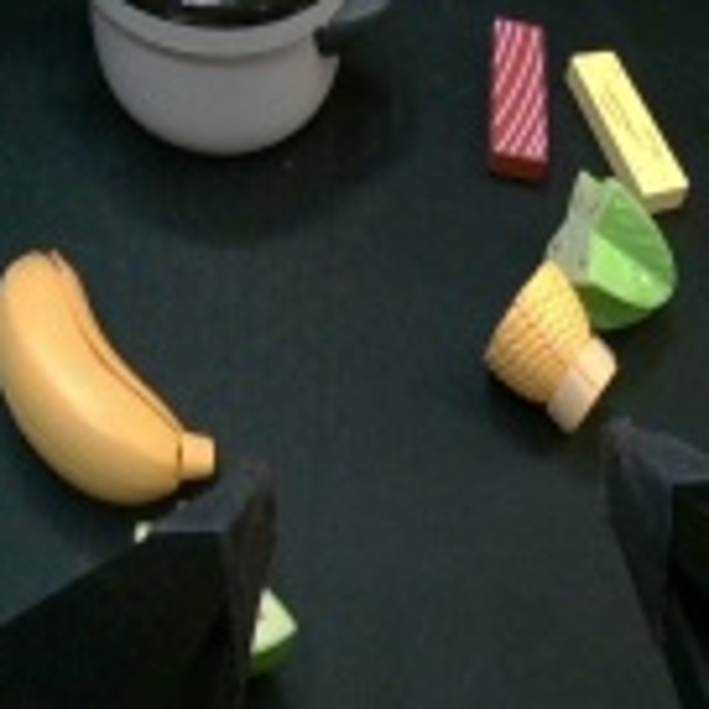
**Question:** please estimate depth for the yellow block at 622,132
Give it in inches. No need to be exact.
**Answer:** 14 inches

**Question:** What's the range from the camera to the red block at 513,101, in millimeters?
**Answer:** 371 millimeters

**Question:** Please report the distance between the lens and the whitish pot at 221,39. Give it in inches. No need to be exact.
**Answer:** 12 inches

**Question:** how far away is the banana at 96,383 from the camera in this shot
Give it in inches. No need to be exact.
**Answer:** 10 inches

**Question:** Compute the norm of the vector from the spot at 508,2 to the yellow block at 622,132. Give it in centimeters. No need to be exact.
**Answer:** 9 centimeters

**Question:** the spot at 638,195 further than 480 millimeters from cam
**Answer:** No

